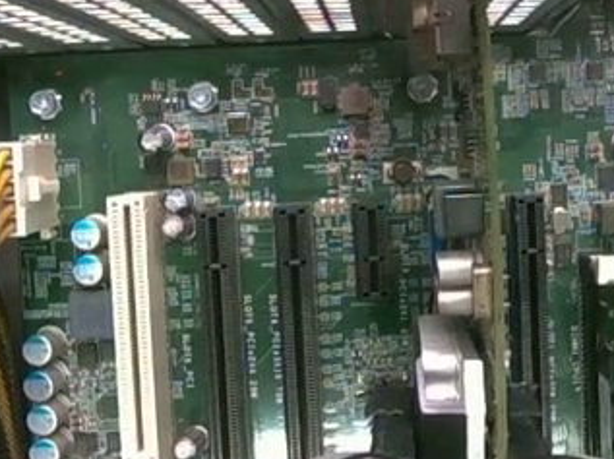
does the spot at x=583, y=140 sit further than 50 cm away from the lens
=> No
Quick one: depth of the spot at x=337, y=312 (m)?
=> Roughly 0.21 m.
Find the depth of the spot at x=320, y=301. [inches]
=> Its depth is about 8 in.
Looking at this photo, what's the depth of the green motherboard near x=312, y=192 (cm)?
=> About 21 cm from the camera.
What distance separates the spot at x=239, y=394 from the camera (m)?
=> Looks like 0.21 m.
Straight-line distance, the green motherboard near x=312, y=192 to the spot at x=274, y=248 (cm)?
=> Roughly 2 cm in a straight line.
